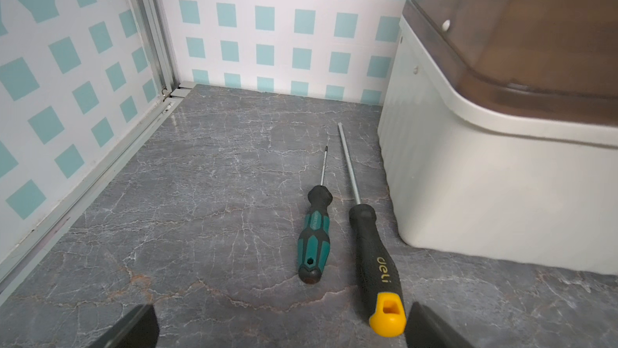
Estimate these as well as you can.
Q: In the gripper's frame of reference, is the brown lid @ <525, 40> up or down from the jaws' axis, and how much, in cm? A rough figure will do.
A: up by 9 centimetres
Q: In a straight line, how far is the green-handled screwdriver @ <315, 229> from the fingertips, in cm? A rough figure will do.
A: 12 centimetres
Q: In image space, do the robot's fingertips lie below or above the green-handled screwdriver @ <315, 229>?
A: below
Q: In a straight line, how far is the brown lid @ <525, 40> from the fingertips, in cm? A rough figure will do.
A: 15 centimetres
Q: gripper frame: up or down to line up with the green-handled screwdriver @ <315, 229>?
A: down
